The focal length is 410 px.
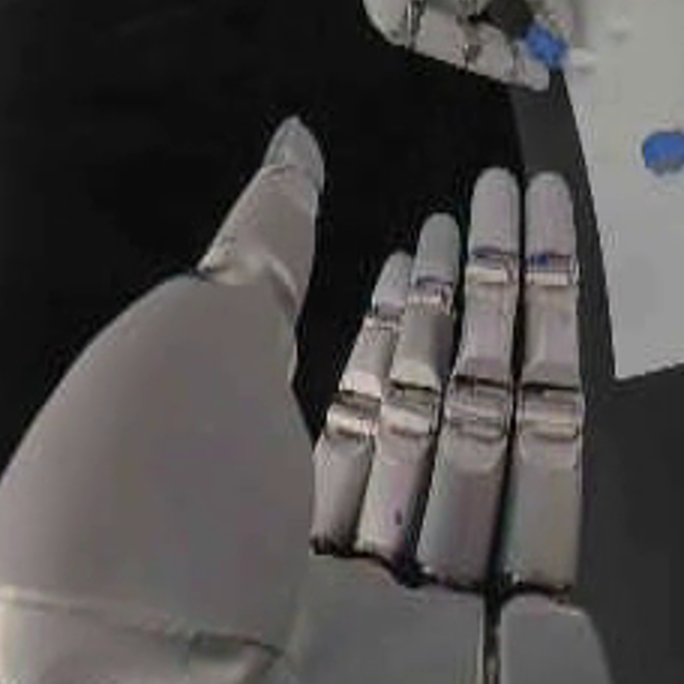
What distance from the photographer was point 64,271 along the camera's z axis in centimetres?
71.6

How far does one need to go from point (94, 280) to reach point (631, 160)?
32.78 inches

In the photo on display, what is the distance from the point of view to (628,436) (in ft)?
0.762

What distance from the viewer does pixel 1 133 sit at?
79.1 centimetres

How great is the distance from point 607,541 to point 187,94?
887mm

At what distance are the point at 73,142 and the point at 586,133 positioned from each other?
3.189ft

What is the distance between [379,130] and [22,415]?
84.7 centimetres

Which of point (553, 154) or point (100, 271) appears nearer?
point (553, 154)

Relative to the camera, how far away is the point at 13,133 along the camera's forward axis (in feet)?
2.574

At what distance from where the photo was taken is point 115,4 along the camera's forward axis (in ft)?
2.683

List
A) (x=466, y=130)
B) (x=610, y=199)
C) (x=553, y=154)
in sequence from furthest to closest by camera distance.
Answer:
(x=466, y=130), (x=553, y=154), (x=610, y=199)

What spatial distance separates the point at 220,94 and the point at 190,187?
17.5 cm

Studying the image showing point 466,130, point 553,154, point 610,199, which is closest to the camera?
point 610,199

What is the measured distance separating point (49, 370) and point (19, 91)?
2.254ft

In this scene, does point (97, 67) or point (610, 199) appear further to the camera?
point (97, 67)

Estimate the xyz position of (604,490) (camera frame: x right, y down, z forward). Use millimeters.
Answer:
(184, 82, 251)

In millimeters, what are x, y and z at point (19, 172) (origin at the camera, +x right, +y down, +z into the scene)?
(-784, -334, 763)

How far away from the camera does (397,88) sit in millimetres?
713

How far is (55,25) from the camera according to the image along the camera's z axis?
2.735 feet

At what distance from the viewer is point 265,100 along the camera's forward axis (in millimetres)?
734

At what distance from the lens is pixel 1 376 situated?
68.6 cm

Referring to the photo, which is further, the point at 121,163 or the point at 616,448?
the point at 121,163

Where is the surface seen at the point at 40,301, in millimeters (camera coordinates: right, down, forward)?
(-632, -64, 708)
